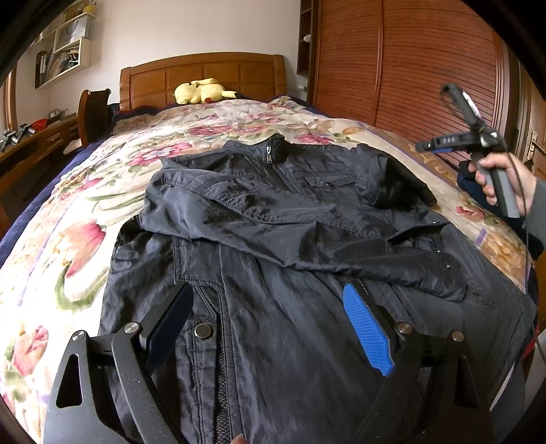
Less than 1200 millimetres between the lens and point x=174, y=134? Yes.
Which is at a greater distance from the camera, the wooden headboard at x=205, y=72 or point x=153, y=185? The wooden headboard at x=205, y=72.
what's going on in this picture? dark clothing is spread out on a bed with a floral cover, with black gripper jaws in the foreground and a hand holding another gripper-like device on the right.
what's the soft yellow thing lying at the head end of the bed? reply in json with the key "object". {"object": "plush toy"}
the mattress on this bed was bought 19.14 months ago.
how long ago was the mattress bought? 19.14 months ago
Am I right that the yellow plush toy at x=201, y=91 is closer to the camera than the dark navy zip-up jacket at x=273, y=246, or not? No.
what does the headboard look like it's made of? brown wood
